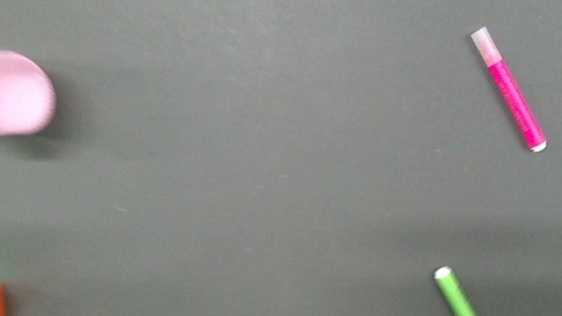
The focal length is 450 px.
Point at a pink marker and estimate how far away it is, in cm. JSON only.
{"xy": [534, 137], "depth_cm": 44.3}
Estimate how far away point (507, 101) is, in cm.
44.1
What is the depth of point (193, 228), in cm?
48.8
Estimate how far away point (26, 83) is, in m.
0.429
